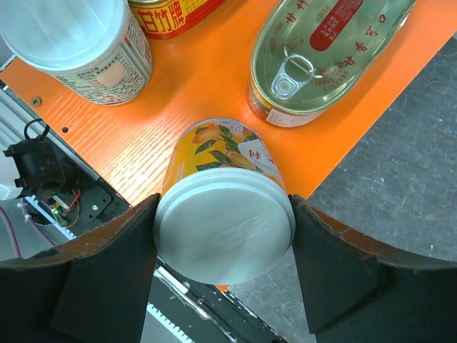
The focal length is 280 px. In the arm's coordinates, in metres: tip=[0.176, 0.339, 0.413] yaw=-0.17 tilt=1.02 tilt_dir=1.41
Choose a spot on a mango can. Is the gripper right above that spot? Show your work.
Mango can: at (223, 215)
Spot straight below the gripper: (225, 203)
Offset right in the picture ≈ 0.000 m
Offset up in the picture ≈ -0.005 m
Picture right, in the arm's axes = (cos(yaw), sin(yaw)) = (cos(-0.17), sin(-0.17)) = (0.986, -0.169)
Picture up, in the arm's axes = (-sin(yaw), cos(yaw)) = (0.169, 0.986)
Move = offset right × picture right + offset up × picture up = 0.000 × (0.986, -0.169) + (-0.005) × (0.169, 0.986) = (-0.001, -0.005) m
Target = tip + move = (0.176, 0.339) + (-0.001, -0.005) = (0.175, 0.334) m
Distance to move = √((-0.001)² + (-0.005)²) = 0.005 m
Lined up (within 0.02 m)? 0.005 < 0.02, so yes
